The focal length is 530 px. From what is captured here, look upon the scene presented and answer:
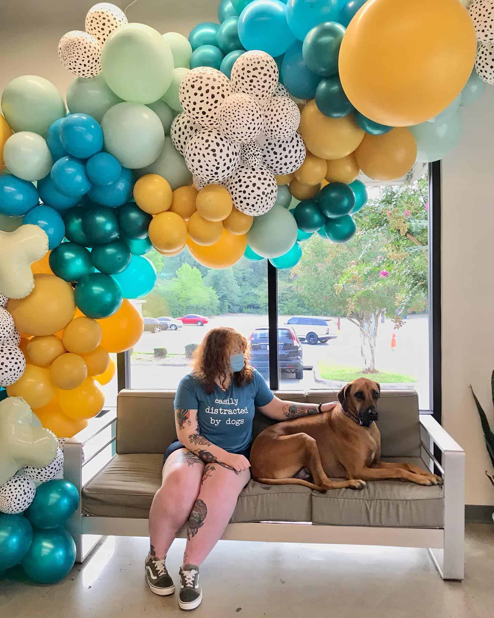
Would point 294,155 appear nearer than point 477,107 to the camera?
Yes

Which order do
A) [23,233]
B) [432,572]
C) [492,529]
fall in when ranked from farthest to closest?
[492,529]
[432,572]
[23,233]

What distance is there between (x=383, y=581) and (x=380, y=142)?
6.63ft

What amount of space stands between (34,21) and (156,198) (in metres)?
1.96

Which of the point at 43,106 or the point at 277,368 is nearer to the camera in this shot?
the point at 43,106

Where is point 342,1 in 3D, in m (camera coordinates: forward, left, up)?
(2.03, -0.36, 1.17)

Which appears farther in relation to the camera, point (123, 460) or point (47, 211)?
point (123, 460)

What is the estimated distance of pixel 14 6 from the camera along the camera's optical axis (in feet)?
10.4

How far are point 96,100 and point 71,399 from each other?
1.31 m

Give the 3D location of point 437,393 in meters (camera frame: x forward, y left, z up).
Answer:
(3.29, -1.18, -0.52)

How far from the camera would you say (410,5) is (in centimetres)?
170

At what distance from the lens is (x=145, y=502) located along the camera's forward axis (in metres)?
2.55

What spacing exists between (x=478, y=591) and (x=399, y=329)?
1.50m

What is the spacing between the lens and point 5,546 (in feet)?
7.36

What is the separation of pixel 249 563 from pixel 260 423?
0.72 metres

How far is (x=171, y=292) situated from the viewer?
350 centimetres

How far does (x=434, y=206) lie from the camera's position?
129 inches

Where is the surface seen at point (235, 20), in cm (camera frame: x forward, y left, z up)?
(224, 5, 122)

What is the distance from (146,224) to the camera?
2.35 metres

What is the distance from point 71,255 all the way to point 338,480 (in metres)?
1.66

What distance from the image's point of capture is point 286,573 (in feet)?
8.61

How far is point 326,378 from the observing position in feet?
11.3

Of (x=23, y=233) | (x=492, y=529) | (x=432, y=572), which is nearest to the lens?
(x=23, y=233)
